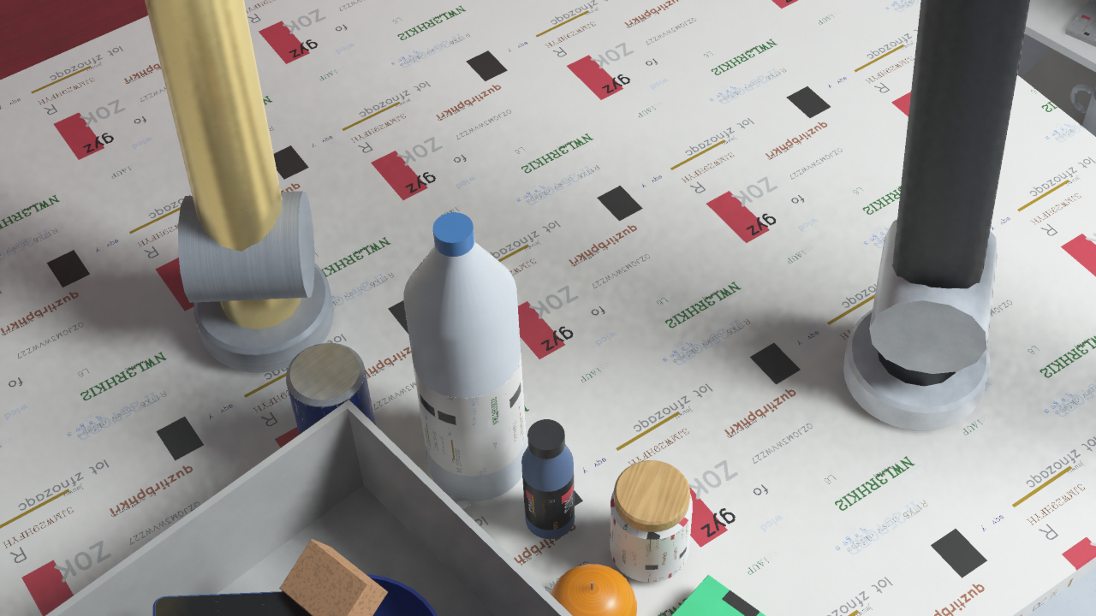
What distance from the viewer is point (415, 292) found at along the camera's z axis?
126.3 cm

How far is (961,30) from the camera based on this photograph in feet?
3.75

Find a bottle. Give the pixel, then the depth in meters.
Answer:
(467, 364), 1.281 meters

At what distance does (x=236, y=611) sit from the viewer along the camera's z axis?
1.26 meters

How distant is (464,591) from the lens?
1.38 m

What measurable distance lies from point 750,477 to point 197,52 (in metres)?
0.59

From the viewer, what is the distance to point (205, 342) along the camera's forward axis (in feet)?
5.03

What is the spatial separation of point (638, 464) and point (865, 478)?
0.23 metres

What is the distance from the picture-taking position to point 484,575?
1325 millimetres

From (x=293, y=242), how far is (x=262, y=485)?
0.735ft

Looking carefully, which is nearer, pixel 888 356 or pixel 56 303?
pixel 888 356

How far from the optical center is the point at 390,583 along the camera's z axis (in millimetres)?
1329

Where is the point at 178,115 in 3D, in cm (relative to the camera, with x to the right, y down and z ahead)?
(-30.0, -15.7, 134.3)

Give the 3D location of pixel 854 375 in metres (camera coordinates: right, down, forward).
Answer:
(0.273, 0.060, 1.473)

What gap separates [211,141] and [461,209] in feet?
1.17

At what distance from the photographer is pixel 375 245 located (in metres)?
1.62

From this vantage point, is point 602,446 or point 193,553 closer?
point 193,553
